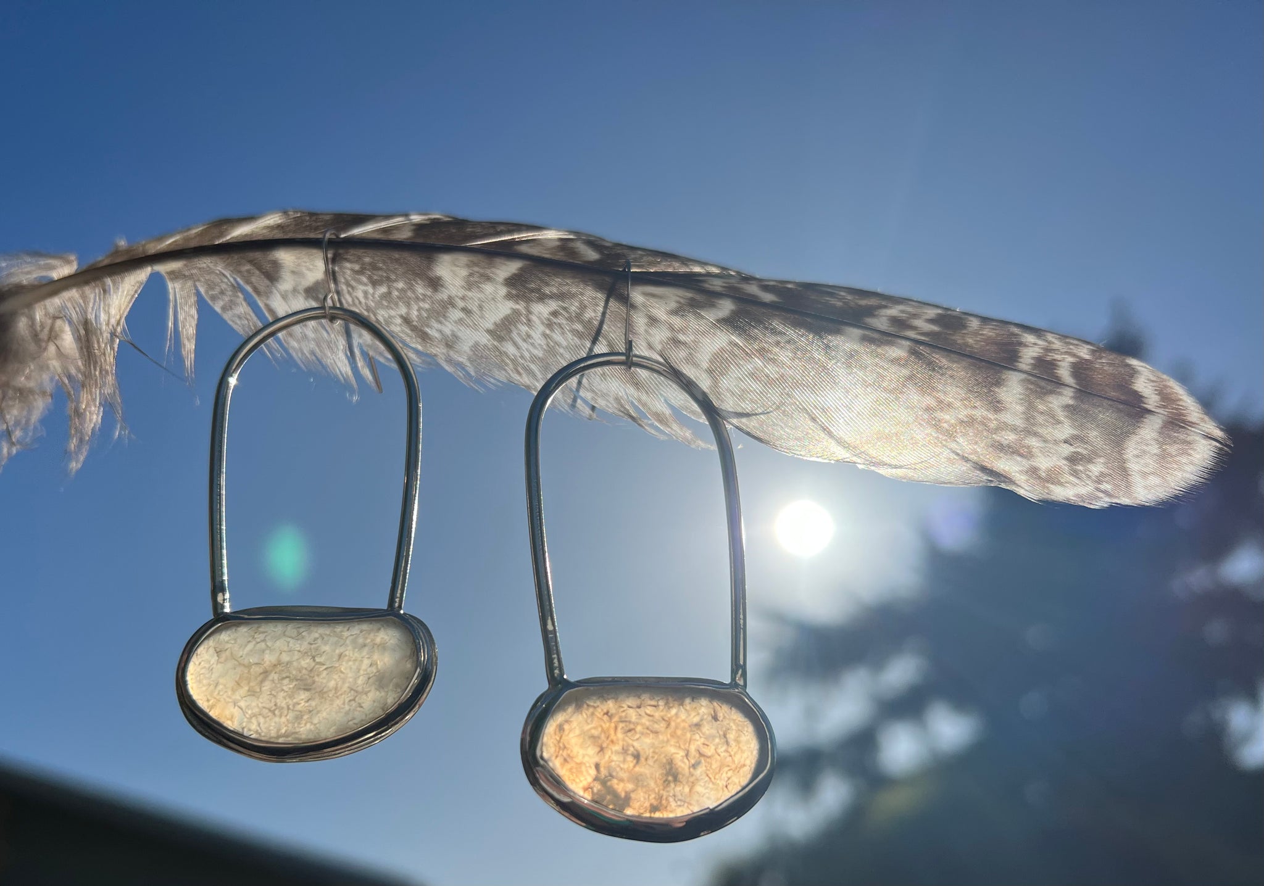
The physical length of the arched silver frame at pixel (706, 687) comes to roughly 4.5 centimeters.
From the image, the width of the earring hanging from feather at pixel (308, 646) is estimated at 2.1 centimeters.
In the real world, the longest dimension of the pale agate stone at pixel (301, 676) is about 2.2 centimeters.
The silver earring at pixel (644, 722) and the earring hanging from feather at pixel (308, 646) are 3.3 centimeters apart.
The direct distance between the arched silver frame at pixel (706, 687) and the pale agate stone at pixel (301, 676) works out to 3.9 centimeters.
